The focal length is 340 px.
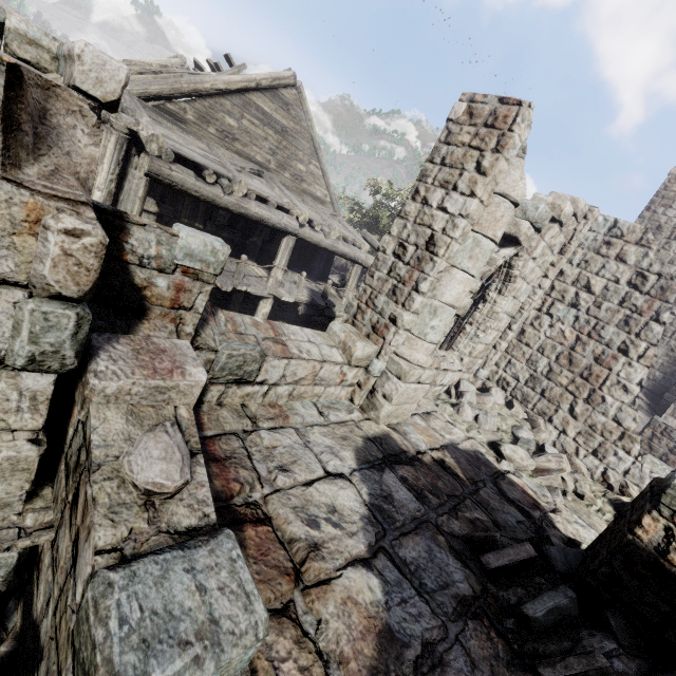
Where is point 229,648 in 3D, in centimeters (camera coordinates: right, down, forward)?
(-53, 152, 166)

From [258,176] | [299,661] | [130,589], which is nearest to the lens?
[130,589]

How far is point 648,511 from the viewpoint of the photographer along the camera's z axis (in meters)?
3.48

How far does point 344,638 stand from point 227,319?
3.60 meters

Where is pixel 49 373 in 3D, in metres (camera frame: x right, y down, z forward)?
(-1.73, 0.21, 2.03)

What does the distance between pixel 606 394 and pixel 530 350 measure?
77.8 inches

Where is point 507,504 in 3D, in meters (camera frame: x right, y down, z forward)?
(2.89, 2.84, 5.76)

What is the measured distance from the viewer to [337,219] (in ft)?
49.1

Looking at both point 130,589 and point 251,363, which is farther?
point 251,363

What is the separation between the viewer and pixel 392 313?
233 inches

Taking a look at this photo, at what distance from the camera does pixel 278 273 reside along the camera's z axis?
11.1m

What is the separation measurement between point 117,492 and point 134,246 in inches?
71.8

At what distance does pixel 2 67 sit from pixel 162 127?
8.67 meters

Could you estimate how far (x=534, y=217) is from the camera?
23.5 feet

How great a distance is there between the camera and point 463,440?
7.32 m

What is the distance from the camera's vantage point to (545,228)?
775 centimetres

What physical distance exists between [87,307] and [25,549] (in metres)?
2.01

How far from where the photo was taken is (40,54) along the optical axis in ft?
8.29

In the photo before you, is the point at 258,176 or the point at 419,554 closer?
the point at 419,554

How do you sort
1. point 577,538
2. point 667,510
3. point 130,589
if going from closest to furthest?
point 130,589 < point 667,510 < point 577,538

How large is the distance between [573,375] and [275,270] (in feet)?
29.6

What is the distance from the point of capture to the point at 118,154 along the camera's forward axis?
8453mm

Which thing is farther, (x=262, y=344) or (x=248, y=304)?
(x=248, y=304)
